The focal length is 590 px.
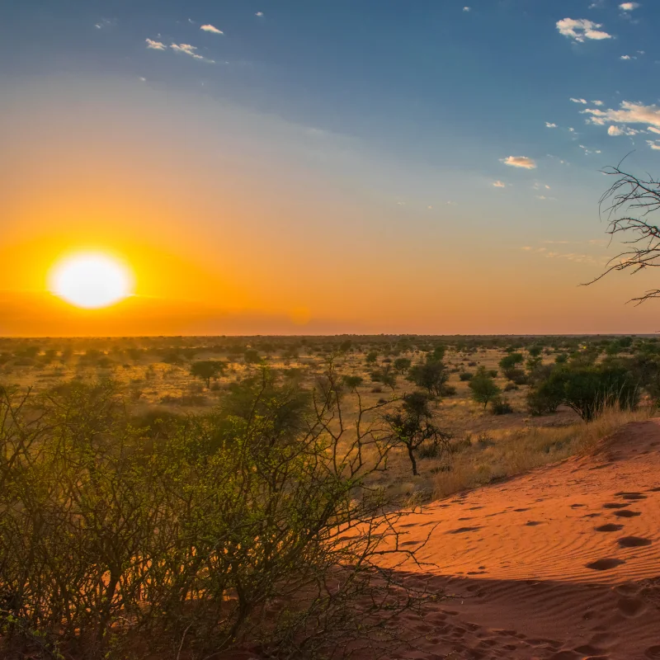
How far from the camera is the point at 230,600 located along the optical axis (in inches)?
182

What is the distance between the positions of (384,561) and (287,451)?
11.4 feet

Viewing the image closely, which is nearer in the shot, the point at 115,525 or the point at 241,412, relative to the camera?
the point at 115,525

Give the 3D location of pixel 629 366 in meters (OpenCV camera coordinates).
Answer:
(14.14, 1.74, 27.69)

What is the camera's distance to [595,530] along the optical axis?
314 inches

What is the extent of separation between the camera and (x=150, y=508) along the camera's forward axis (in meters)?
4.32

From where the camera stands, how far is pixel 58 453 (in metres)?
4.39

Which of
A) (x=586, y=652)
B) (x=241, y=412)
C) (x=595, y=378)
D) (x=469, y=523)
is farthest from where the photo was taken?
(x=595, y=378)

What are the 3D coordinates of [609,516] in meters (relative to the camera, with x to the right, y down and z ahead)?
(4.04, 2.70, 8.48)

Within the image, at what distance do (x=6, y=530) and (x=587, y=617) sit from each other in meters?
5.11

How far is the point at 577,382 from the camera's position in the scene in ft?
68.3

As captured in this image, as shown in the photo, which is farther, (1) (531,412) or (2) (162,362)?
(2) (162,362)

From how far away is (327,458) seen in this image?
4883 mm

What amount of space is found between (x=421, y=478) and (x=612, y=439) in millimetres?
4743

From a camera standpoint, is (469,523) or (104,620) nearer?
(104,620)

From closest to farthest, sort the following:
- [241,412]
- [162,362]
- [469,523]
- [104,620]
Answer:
1. [104,620]
2. [469,523]
3. [241,412]
4. [162,362]

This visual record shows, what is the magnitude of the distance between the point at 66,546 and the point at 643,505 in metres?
8.17

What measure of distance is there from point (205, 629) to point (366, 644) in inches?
56.8

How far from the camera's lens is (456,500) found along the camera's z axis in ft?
39.5

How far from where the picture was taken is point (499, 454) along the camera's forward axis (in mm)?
16250

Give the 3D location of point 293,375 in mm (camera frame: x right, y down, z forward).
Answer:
(-1714, 2138, 27344)

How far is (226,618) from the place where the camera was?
4527 millimetres

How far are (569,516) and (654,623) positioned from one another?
3.60 m
